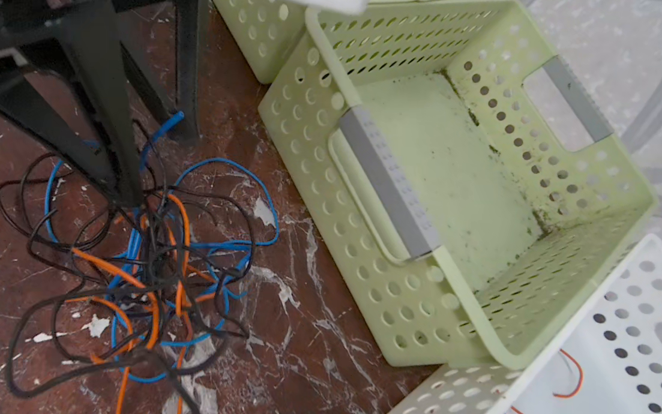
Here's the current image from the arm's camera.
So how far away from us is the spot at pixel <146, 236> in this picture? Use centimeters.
20.8cm
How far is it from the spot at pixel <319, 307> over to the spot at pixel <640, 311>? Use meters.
0.282m
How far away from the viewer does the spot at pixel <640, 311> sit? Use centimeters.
39.5cm
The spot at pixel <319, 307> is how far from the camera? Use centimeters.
26.4cm
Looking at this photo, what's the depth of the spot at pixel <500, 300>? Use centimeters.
32.0cm
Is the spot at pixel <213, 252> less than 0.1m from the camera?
No
